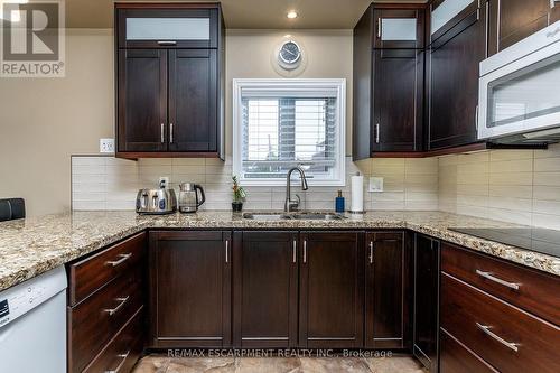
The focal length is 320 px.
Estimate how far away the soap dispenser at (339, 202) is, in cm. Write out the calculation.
Endpoints: (339, 189), (339, 213)
True size ≈ 18.2 cm
Apparent size = 213 - 189 = 24 px
Depth = focal length * true size / apparent size = 320 * 18.2 / 24 = 242.7 cm
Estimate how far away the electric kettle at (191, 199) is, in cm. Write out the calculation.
Endpoints: (191, 182), (191, 212)
True size ≈ 22.3 cm
Apparent size = 212 - 182 = 30 px
Depth = focal length * true size / apparent size = 320 * 22.3 / 30 = 237.9 cm
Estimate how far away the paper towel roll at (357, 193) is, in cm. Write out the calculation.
Endpoints: (357, 174), (357, 212)
True size ≈ 29.5 cm
Apparent size = 212 - 174 = 38 px
Depth = focal length * true size / apparent size = 320 * 29.5 / 38 = 248.4 cm
